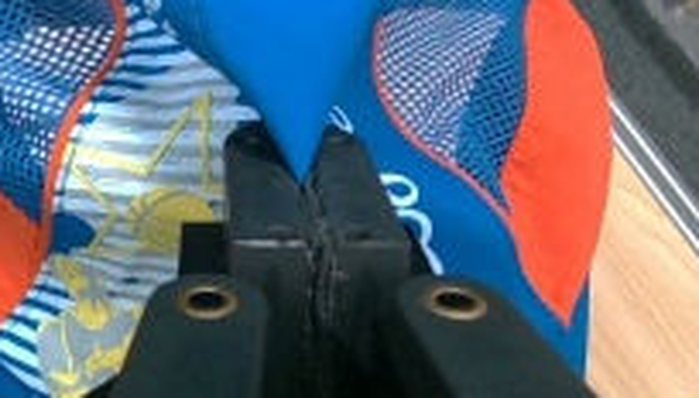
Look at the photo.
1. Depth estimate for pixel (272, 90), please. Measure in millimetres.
101
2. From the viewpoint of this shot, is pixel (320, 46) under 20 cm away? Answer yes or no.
yes
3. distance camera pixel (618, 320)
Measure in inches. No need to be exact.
19
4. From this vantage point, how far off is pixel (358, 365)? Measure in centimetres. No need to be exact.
9
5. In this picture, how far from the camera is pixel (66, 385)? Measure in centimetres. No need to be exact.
13
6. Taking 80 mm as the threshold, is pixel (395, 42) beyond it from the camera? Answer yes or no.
yes
